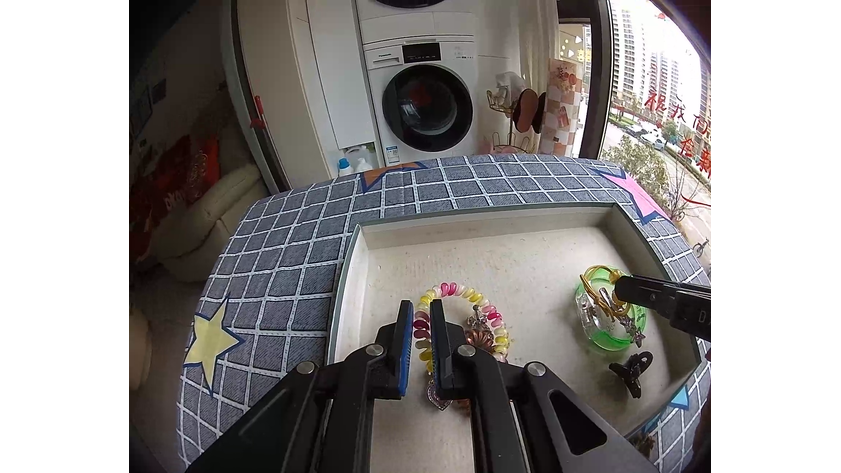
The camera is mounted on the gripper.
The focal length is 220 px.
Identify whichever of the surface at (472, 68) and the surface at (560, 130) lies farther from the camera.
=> The surface at (472, 68) is farther.
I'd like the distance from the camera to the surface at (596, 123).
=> About 72.8 cm from the camera.
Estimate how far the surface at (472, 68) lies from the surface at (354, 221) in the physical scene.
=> 121.4 cm or so.
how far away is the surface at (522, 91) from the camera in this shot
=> Roughly 88.7 cm.
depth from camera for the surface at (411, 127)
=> Roughly 111.8 cm from the viewpoint.
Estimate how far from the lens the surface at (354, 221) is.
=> About 26.1 cm from the camera.
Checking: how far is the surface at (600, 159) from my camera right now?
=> 85.4 cm from the camera.
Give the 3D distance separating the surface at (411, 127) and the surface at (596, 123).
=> Looks like 100.8 cm.
